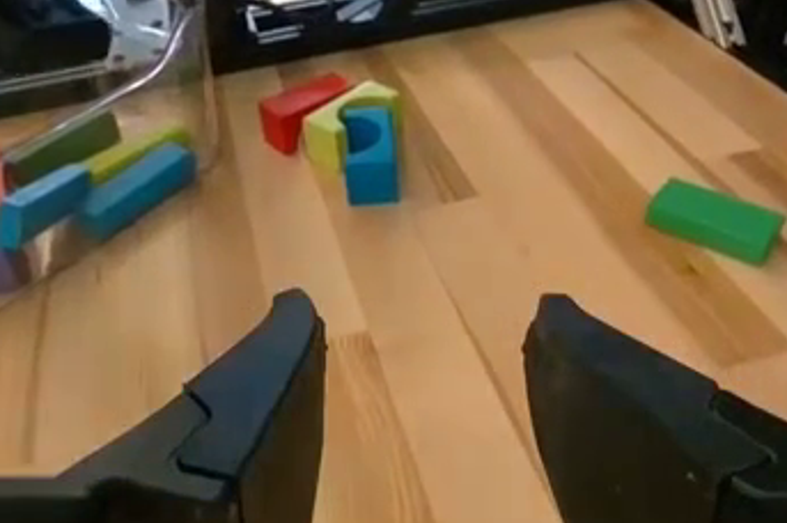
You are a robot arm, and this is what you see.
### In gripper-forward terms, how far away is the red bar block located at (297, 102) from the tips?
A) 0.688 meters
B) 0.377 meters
B) 0.377 meters

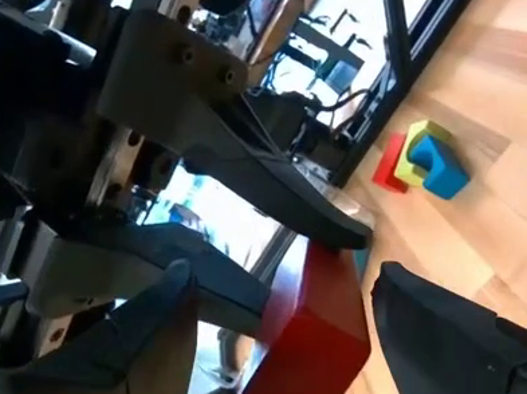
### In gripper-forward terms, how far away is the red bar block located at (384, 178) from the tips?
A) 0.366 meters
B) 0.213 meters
A) 0.366 meters

